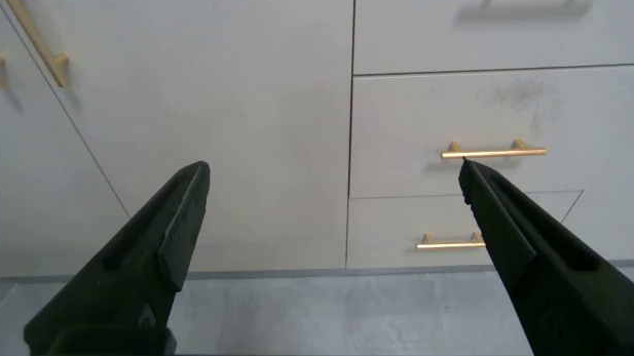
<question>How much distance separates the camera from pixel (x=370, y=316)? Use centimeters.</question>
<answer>75.9 centimeters</answer>
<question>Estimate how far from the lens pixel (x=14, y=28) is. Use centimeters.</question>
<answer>38.5 centimeters</answer>
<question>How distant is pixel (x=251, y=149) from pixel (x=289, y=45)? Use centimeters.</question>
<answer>18.1 centimeters</answer>
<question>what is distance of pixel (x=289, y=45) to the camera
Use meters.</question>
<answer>0.425 meters</answer>
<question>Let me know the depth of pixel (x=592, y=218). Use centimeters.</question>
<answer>66.9 centimeters</answer>
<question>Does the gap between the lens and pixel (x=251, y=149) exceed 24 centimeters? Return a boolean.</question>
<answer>True</answer>
